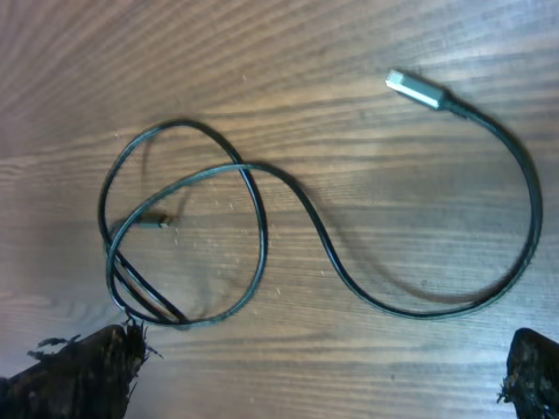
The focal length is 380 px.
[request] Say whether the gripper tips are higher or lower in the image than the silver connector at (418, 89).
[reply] Lower.
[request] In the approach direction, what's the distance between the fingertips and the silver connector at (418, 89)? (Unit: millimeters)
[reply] 115 mm.
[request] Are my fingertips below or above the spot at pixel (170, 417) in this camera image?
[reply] Above.
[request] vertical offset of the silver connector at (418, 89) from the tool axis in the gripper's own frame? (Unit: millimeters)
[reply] Up 48 mm.
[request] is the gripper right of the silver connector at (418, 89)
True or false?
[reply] False.
